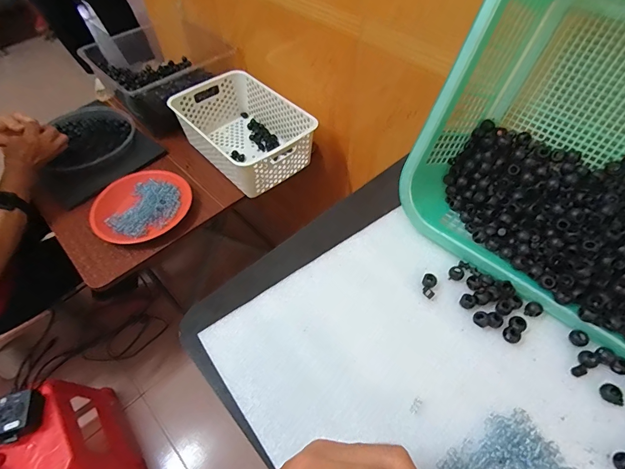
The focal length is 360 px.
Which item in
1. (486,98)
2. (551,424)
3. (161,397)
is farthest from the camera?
(161,397)

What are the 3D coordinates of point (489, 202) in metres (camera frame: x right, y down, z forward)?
(0.209, -0.038, 0.421)

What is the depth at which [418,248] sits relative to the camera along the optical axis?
42.1 centimetres

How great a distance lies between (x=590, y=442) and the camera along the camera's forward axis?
0.30 m

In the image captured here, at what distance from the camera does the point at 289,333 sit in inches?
14.18

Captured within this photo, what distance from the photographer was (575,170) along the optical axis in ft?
1.27

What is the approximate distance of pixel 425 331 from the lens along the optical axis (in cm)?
36.1

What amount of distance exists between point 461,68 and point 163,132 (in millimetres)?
812

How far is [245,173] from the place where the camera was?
0.72 m

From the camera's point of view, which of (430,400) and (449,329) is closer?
(430,400)

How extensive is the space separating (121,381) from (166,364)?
0.446ft

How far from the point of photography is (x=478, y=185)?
0.43m

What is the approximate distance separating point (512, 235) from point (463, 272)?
0.07 meters

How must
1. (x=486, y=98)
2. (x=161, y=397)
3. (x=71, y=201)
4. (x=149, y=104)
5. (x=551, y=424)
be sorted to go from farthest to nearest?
(x=161, y=397), (x=149, y=104), (x=71, y=201), (x=486, y=98), (x=551, y=424)

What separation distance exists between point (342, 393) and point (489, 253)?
0.23 m

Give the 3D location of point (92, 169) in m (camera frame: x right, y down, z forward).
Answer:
(-0.497, -0.147, 0.811)

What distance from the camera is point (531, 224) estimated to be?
1.310 ft

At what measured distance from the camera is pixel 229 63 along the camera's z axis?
935 mm

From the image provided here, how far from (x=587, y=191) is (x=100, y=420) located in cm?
124.5

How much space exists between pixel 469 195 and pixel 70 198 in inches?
31.03

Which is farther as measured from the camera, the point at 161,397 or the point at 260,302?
the point at 161,397

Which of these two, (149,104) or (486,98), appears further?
(149,104)

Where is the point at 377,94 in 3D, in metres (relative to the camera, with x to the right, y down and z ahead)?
(0.139, -0.302, 0.771)
